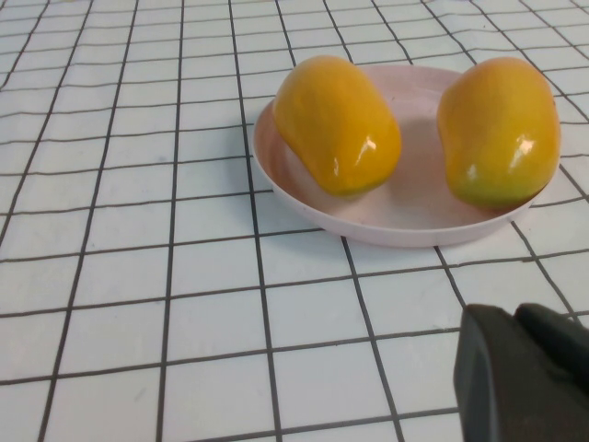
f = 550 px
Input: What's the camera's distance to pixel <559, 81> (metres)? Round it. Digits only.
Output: 0.43
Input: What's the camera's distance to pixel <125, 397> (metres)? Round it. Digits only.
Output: 0.24
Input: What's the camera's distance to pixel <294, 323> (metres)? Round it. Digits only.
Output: 0.27
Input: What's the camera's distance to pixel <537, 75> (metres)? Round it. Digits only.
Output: 0.32
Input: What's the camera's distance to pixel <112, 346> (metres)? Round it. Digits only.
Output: 0.26
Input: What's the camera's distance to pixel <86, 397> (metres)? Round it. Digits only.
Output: 0.24
